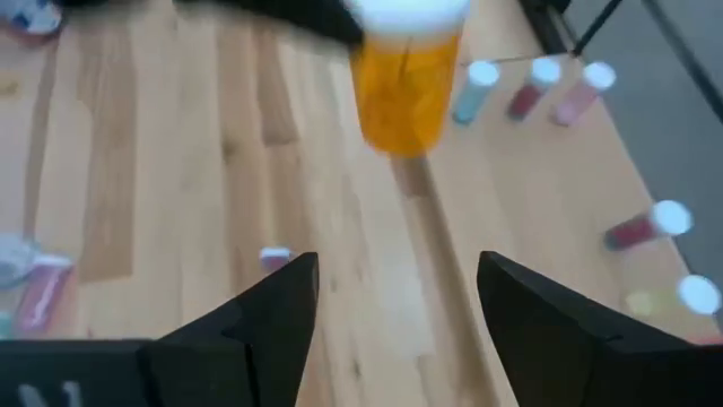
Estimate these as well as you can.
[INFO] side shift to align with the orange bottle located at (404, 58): 0.2 cm right.
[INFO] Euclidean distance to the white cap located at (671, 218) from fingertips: 27.0 cm.
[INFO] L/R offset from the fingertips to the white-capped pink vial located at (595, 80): 19.0 cm right.
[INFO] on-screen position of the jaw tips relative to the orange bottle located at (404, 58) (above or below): Below.
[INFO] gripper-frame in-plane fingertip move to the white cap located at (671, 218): 21.7 cm right / 4.8 cm down.
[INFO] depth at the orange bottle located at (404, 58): 11.8 cm.
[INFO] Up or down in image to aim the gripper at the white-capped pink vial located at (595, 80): Up.
